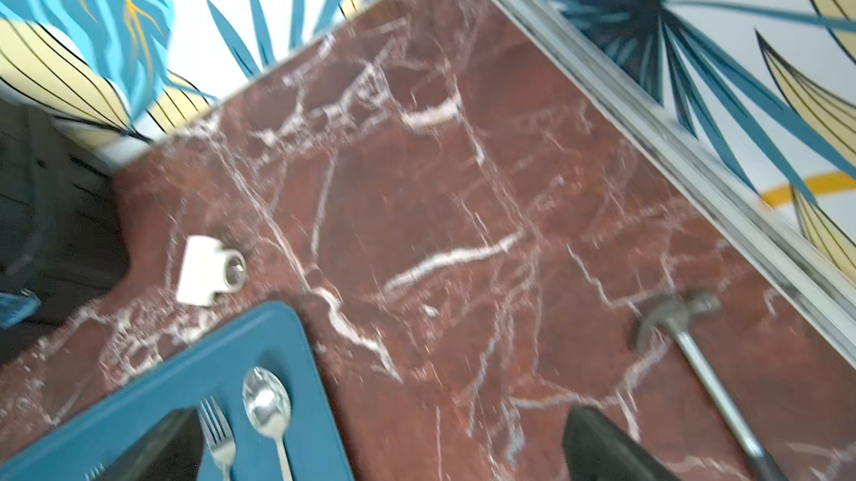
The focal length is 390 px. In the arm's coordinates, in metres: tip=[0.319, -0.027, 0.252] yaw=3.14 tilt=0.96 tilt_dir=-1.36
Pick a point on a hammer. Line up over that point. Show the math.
Hammer: at (674, 313)
Going straight down, the gripper lands at: (470, 419)
Gap right in the picture ≈ 0.148 m
Gap up in the picture ≈ 0.062 m
Picture right, in the arm's axes = (cos(yaw), sin(yaw)) = (cos(3.14), sin(3.14)) = (-1.000, 0.002)
Picture up, in the arm's axes = (-sin(yaw), cos(yaw)) = (-0.002, -1.000)
Move = gap right × picture right + gap up × picture up = 0.148 × (-1.000, 0.002) + 0.062 × (-0.002, -1.000) = (-0.148, -0.062) m
New position = tip + move = (0.319, -0.027) + (-0.148, -0.062) = (0.171, -0.089) m
Length of the move = √((-0.148)² + (-0.062)²) = 0.160 m
Already lined up (within 0.02 m)? 0.160 ≥ 0.02, so no
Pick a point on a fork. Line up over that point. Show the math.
Fork: at (217, 430)
Going straight down, the gripper lands at: (470, 419)
Gap right in the picture ≈ -0.222 m
Gap up in the picture ≈ -0.010 m
Picture right, in the arm's axes = (cos(yaw), sin(yaw)) = (cos(3.14), sin(3.14)) = (-1.000, 0.002)
Picture up, in the arm's axes = (-sin(yaw), cos(yaw)) = (-0.002, -1.000)
Move = gap right × picture right + gap up × picture up = -0.222 × (-1.000, 0.002) + (-0.010) × (-0.002, -1.000) = (0.222, 0.010) m
New position = tip + move = (0.319, -0.027) + (0.222, 0.010) = (0.541, -0.017) m
Length of the move = √(0.222² + 0.010²) = 0.222 m
Already lined up (within 0.02 m)? 0.222 ≥ 0.02, so no
